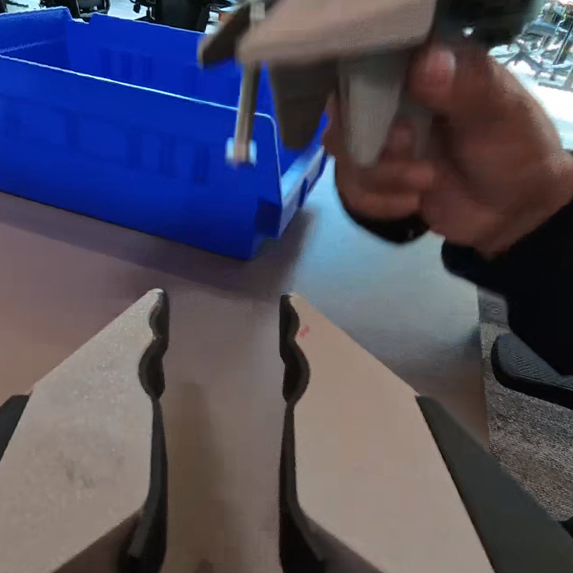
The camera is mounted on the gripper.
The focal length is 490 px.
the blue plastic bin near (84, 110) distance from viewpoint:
31.4cm
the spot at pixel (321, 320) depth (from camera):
12.0cm
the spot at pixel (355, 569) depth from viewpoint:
6.3cm
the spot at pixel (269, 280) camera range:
34.1cm
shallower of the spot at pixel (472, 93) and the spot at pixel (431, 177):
The spot at pixel (472, 93)
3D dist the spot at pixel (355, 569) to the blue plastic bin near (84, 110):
32.3cm
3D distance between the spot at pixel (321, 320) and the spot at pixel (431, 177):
15.3cm
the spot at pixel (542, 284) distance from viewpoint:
30.4cm
